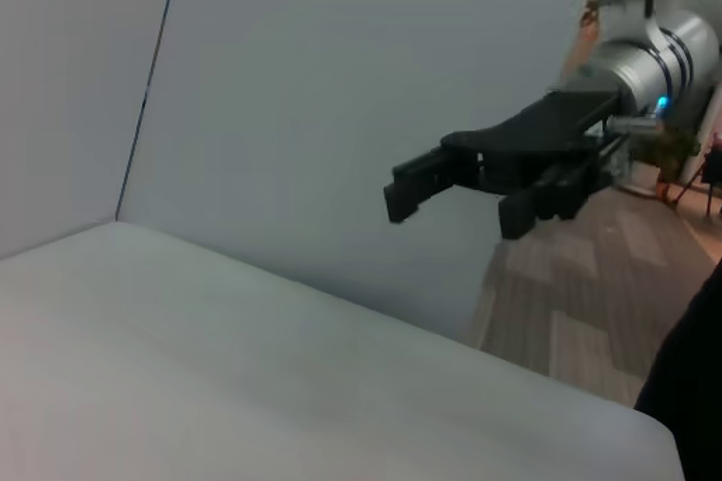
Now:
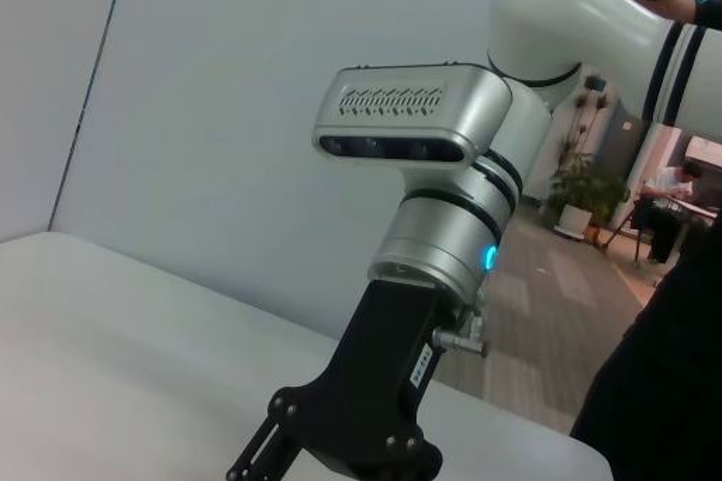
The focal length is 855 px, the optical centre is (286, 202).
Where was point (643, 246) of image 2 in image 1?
[716, 201]
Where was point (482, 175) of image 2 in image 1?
moved
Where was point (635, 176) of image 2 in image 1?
[705, 129]
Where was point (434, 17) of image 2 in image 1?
[484, 0]
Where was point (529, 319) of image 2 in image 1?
[596, 281]
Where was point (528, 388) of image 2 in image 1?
[596, 352]
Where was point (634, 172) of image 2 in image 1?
[704, 124]
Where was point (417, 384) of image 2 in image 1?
moved
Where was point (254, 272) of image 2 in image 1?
[313, 256]
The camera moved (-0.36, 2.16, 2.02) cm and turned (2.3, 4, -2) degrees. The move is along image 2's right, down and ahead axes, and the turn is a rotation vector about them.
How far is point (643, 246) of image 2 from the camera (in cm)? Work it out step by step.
In image 1: (716, 201)
Lens distortion: small
Without the rotation = (716, 201) rotated by (-2.3, -4, 2) degrees = (643, 248)
Shift in y = 248 − 246 = 2 px, too small to triangulate
Depth ≈ 542.7 cm
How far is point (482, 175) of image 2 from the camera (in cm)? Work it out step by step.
In image 1: it moved, so can't triangulate
Depth ≈ 41.4 cm
